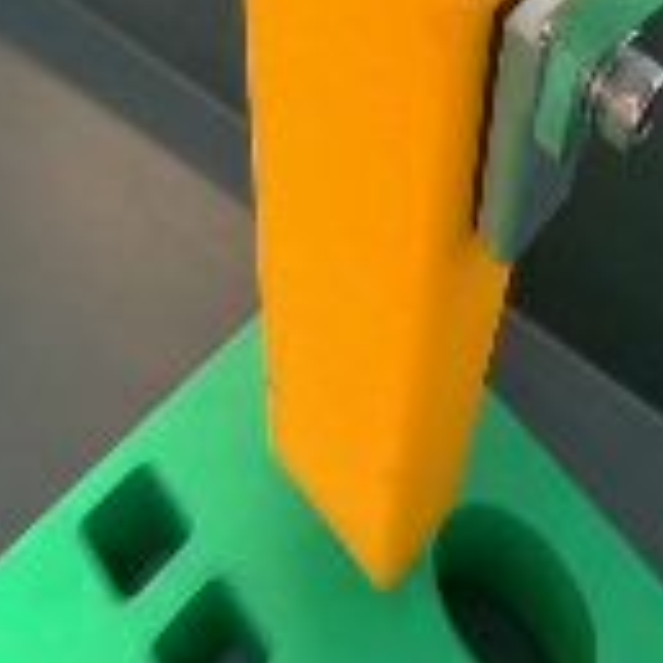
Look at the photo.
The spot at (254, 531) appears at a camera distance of 0.255 metres.
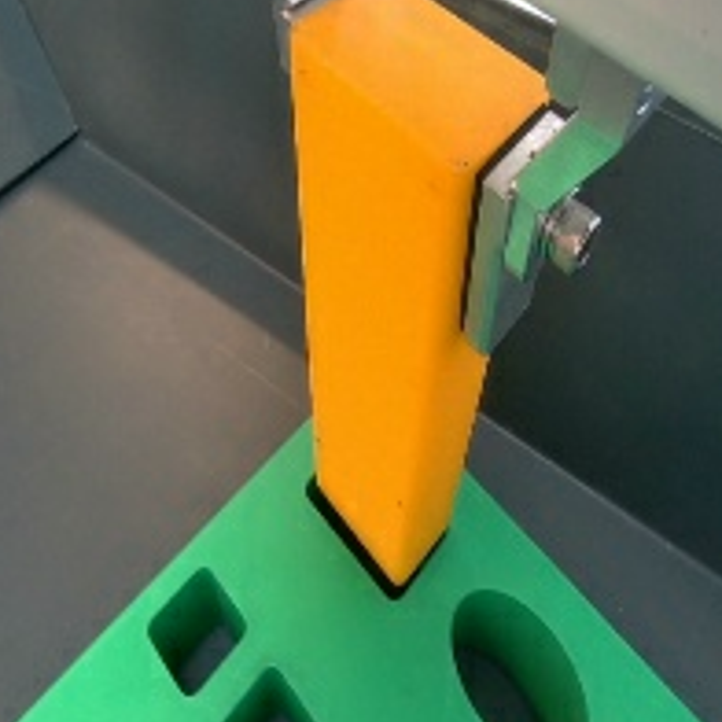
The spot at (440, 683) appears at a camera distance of 0.206 metres.
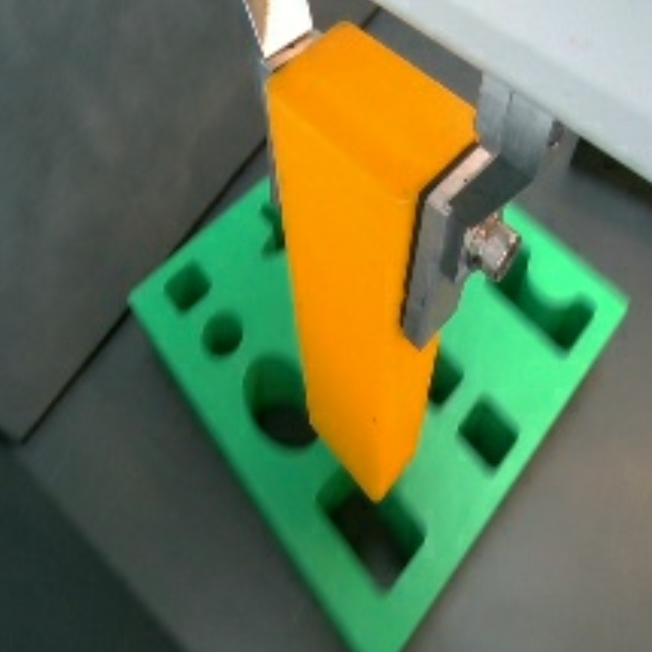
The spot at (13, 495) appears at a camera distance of 0.275 metres.
